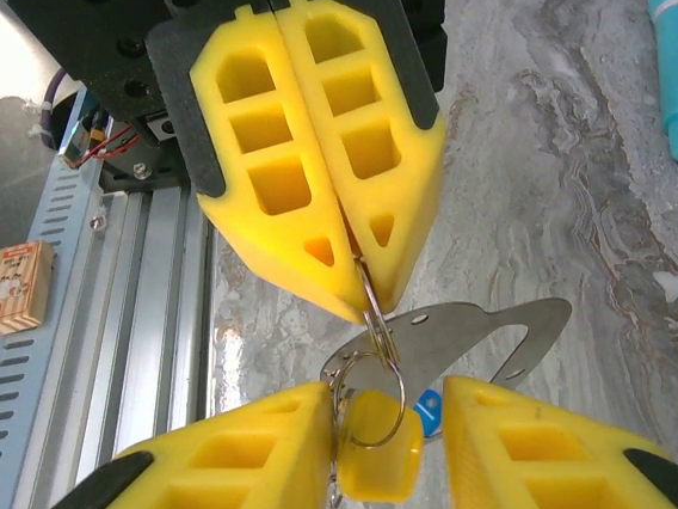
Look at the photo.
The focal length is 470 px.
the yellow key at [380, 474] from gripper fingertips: 1.5 centimetres
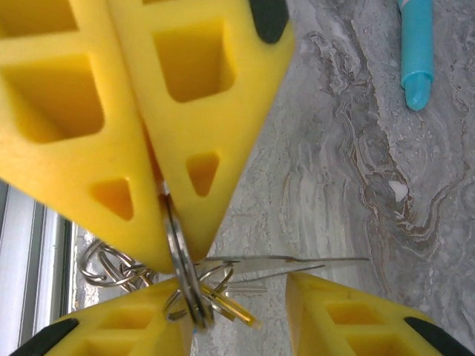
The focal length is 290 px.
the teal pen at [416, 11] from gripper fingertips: 42.4 centimetres
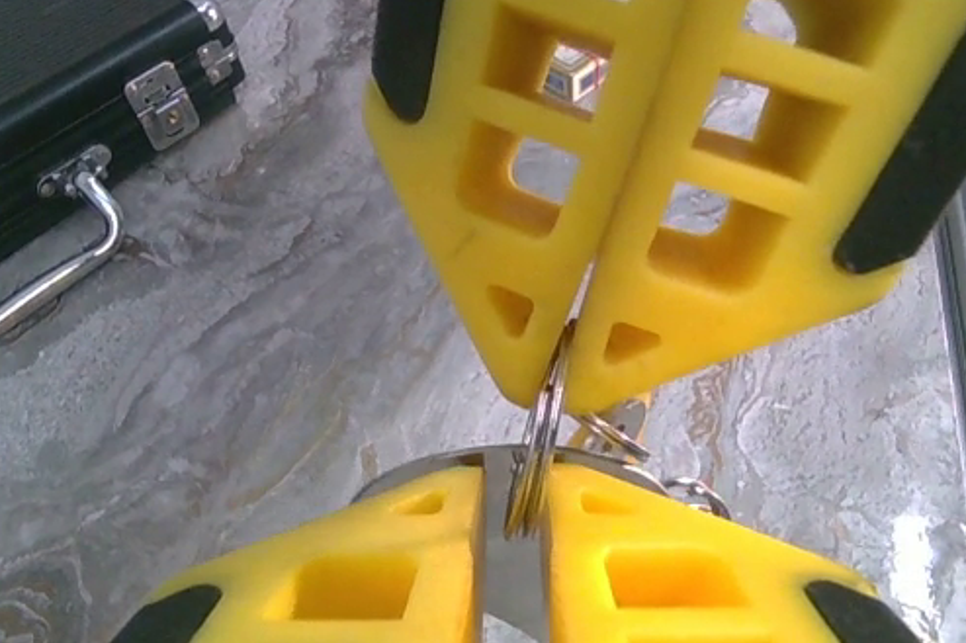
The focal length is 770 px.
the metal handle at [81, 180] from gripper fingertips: 32.0 centimetres
